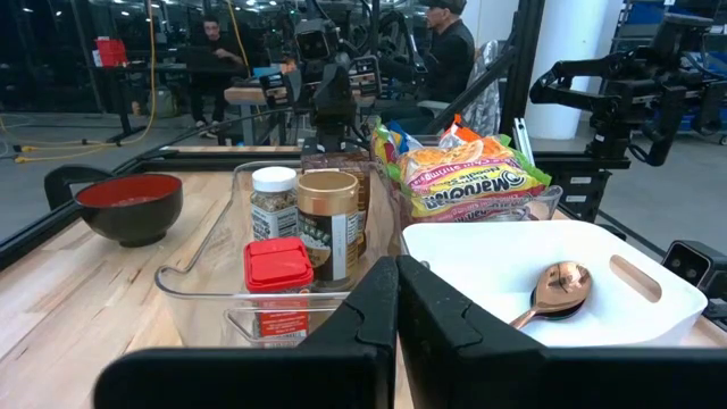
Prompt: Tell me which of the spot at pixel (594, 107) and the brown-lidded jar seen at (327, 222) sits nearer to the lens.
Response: the brown-lidded jar seen at (327, 222)

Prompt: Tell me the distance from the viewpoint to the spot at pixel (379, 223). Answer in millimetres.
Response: 490 millimetres

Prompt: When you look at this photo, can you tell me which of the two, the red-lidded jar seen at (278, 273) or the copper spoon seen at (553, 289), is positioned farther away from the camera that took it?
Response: the copper spoon

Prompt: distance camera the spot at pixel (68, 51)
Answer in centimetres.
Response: 418.9 centimetres

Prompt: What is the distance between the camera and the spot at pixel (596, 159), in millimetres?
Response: 788 millimetres

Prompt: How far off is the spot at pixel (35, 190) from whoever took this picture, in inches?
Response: 110.1 inches

